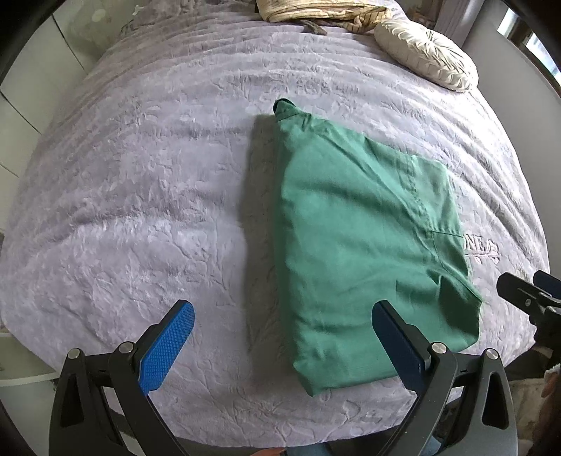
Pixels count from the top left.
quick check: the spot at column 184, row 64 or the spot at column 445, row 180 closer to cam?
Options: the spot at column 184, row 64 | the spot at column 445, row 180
the spot at column 445, row 180

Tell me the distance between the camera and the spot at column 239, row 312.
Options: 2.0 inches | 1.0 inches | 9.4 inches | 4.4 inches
9.4 inches

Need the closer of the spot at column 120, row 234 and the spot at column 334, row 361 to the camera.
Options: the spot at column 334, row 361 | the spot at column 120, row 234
the spot at column 334, row 361

